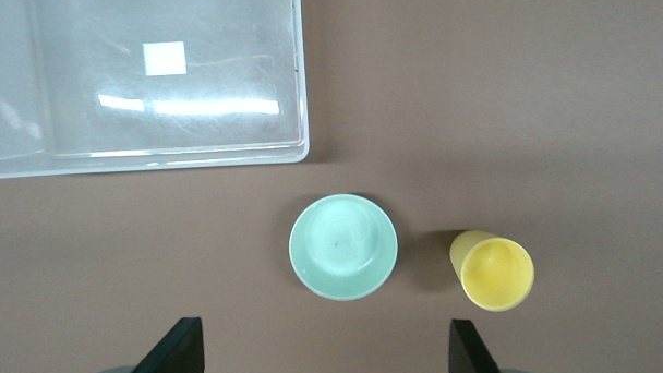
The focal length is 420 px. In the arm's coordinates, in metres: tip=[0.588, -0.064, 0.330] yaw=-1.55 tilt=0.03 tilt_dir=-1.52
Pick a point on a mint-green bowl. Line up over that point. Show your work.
Mint-green bowl: pixel (342, 242)
Where the gripper would land: (334, 212)
Offset right in the picture ≈ 0.009 m
Offset up in the picture ≈ -0.037 m
Picture right, in the arm's axes = (cos(yaw), sin(yaw)) = (cos(-1.55), sin(-1.55)) = (0.021, -1.000)
Picture up, in the arm's axes = (-sin(yaw), cos(yaw)) = (1.000, 0.021)
Move = offset right × picture right + offset up × picture up = 0.009 × (0.021, -1.000) + (-0.037) × (1.000, 0.021) = (-0.037, -0.010) m
Goal = tip + move = (0.588, -0.064) + (-0.037, -0.010) = (0.551, -0.074) m
Distance to move = √((-0.037)² + (-0.010)²) = 0.038 m
Lined up already (within 0.02 m)? 0.038 ≥ 0.02, so no
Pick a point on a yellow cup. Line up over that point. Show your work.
Yellow cup: pixel (493, 266)
Where the gripper would land: (334, 212)
Offset right in the picture ≈ 0.179 m
Offset up in the picture ≈ -0.061 m
Picture right, in the arm's axes = (cos(yaw), sin(yaw)) = (cos(-1.55), sin(-1.55)) = (0.021, -1.000)
Picture up, in the arm's axes = (-sin(yaw), cos(yaw)) = (1.000, 0.021)
Move = offset right × picture right + offset up × picture up = 0.179 × (0.021, -1.000) + (-0.061) × (1.000, 0.021) = (-0.057, -0.180) m
Goal = tip + move = (0.588, -0.064) + (-0.057, -0.180) = (0.531, -0.244) m
Distance to move = √((-0.057)² + (-0.180)²) = 0.189 m
Lined up already (within 0.02 m)? 0.189 ≥ 0.02, so no
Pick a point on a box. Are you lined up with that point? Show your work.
Box: pixel (151, 35)
Where the gripper would land: (334, 212)
Offset right in the picture ≈ -0.202 m
Offset up in the picture ≈ 0.205 m
Picture right, in the arm's axes = (cos(yaw), sin(yaw)) = (cos(-1.55), sin(-1.55)) = (0.021, -1.000)
Picture up, in the arm's axes = (-sin(yaw), cos(yaw)) = (1.000, 0.021)
Move = offset right × picture right + offset up × picture up = -0.202 × (0.021, -1.000) + 0.205 × (1.000, 0.021) = (0.201, 0.206) m
Goal = tip + move = (0.588, -0.064) + (0.201, 0.206) = (0.789, 0.142) m
Distance to move = √(0.201² + 0.206²) = 0.288 m
Lined up (within 0.02 m)? 0.288 ≥ 0.02, so no
